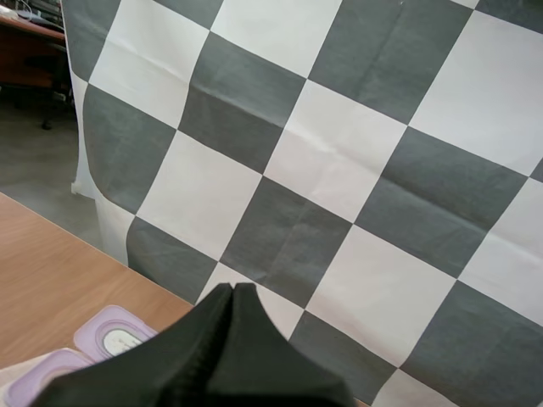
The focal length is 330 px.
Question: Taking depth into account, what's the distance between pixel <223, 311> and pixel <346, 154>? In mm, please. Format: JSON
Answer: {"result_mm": 410}

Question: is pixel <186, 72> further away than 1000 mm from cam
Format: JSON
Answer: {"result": false}

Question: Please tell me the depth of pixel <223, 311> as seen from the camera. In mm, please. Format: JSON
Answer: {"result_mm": 93}

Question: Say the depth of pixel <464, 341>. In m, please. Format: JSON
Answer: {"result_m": 0.444}

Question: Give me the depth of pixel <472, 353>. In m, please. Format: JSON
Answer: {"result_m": 0.442}

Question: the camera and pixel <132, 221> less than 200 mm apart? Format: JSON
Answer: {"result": false}

